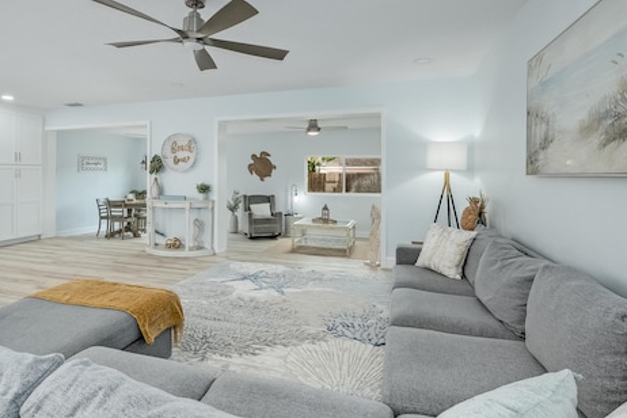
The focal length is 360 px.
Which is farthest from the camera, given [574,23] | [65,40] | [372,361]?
[65,40]

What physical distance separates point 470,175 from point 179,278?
3.84 meters

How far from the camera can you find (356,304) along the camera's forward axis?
3.63 metres

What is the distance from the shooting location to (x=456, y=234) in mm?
3119

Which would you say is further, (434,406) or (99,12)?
(99,12)

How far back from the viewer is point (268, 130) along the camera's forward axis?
327 inches

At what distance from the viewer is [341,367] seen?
247 cm

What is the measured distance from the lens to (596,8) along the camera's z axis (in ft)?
5.76

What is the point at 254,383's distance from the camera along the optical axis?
4.38 ft

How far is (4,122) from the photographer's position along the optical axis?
18.5 ft

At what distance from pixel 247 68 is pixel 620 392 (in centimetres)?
401

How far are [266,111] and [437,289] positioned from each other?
3757 mm

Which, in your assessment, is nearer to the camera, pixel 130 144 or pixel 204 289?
pixel 204 289

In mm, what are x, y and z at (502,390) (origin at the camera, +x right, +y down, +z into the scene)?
(475, 456, 1011)

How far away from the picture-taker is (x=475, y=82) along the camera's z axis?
4.45 m

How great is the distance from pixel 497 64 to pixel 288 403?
3.49m

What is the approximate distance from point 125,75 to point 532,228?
4.56 meters

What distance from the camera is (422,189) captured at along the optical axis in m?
4.94

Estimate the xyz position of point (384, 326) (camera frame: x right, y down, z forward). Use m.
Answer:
(0.56, 0.95, 3.12)

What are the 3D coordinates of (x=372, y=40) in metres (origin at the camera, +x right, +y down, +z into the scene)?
(0.54, -1.61, 3.36)

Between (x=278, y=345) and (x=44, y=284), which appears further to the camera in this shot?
(x=44, y=284)

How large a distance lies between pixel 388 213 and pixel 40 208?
6349mm

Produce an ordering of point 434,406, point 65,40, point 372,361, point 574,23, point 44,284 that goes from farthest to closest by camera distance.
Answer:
point 44,284 > point 65,40 > point 372,361 > point 574,23 > point 434,406
